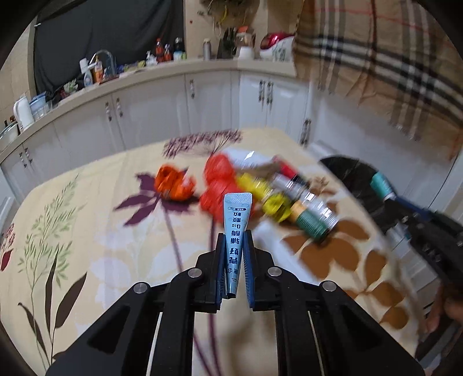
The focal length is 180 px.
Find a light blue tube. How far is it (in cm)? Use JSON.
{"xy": [237, 220], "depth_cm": 13.1}
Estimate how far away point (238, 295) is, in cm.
14.1
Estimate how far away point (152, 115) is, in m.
0.899
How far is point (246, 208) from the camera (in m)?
0.142
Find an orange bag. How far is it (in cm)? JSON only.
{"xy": [174, 184], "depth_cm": 21.4}
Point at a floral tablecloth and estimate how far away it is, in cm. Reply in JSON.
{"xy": [87, 231], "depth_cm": 18.2}
